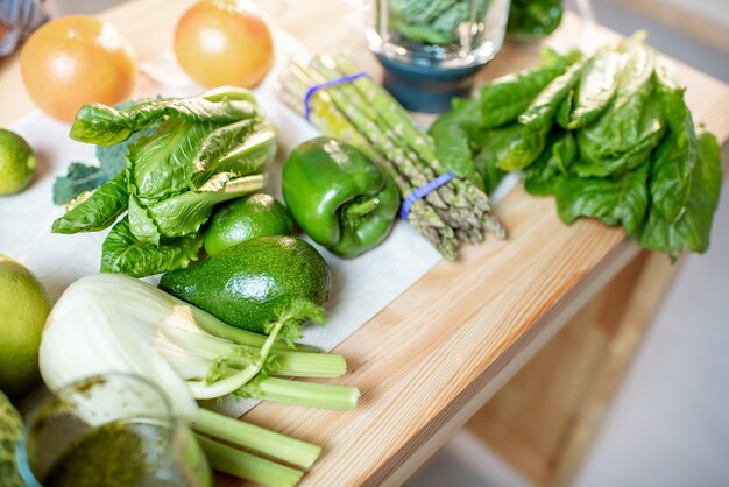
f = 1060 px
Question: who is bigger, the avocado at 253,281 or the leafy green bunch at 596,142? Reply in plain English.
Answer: Taking the avocado at 253,281 and the leafy green bunch at 596,142 at their real sizes, the bigger is the leafy green bunch.

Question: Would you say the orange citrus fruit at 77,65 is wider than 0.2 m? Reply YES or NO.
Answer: NO

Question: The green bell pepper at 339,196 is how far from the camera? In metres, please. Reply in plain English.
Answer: From the look of it, the green bell pepper at 339,196 is 0.812 m from the camera.

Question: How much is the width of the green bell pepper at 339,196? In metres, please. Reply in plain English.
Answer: The span of the green bell pepper at 339,196 from edge to edge is 0.077 m.

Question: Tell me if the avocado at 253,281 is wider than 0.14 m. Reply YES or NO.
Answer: NO

